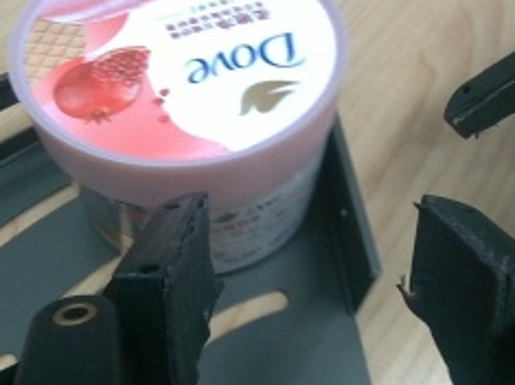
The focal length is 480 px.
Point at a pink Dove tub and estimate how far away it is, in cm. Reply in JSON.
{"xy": [178, 55], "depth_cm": 13.3}
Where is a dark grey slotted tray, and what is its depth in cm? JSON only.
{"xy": [283, 364], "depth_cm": 16.0}
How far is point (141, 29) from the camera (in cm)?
13.7
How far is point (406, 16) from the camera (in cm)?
25.9
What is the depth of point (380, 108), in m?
0.224
